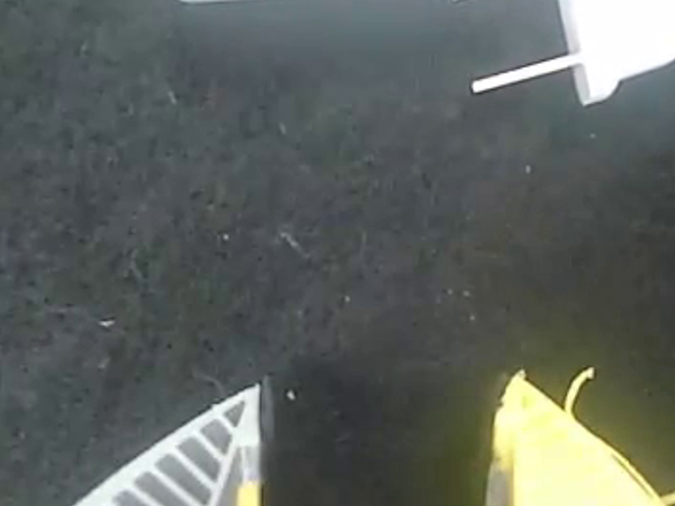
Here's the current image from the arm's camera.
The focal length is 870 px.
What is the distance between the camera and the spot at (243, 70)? roughly 12.2 centimetres
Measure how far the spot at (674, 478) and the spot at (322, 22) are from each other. roughly 9.0 centimetres
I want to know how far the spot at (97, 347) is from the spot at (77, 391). roughly 0.7 centimetres
